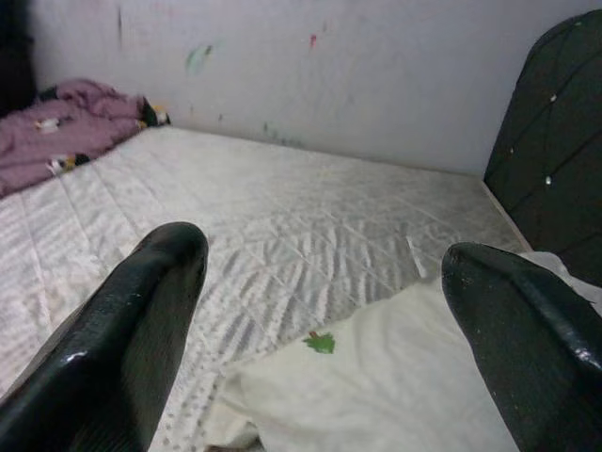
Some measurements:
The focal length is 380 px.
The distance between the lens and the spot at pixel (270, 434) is 420 millimeters.
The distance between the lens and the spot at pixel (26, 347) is 562 millimeters.
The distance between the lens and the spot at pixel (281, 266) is 804 millimeters.
